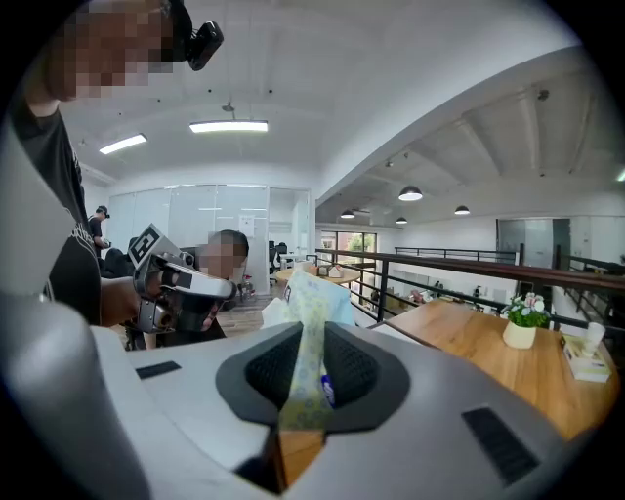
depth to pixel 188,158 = 261.2 centimetres
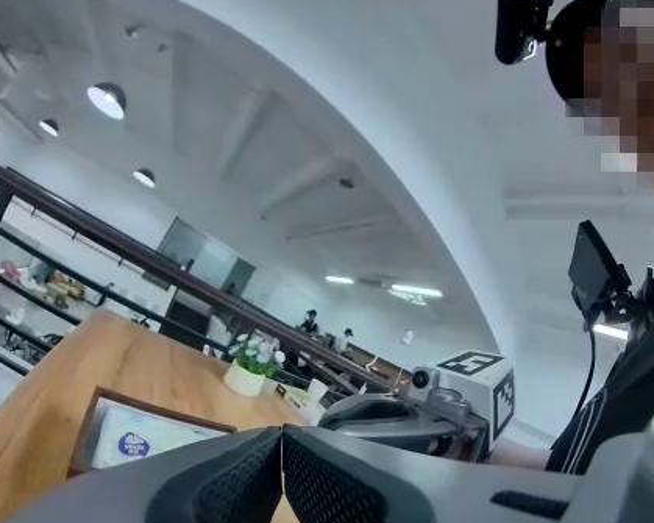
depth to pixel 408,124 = 192.0 centimetres
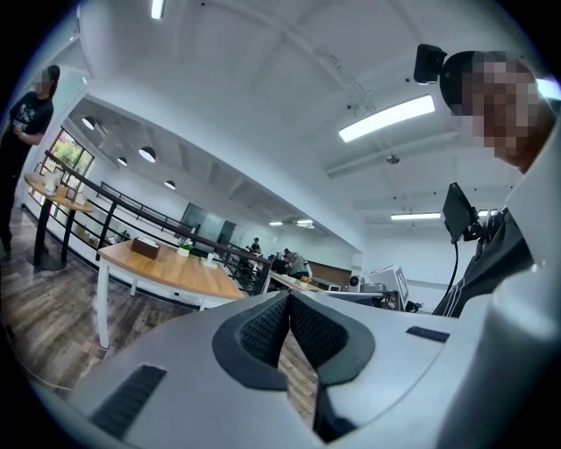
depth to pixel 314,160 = 334.9 centimetres
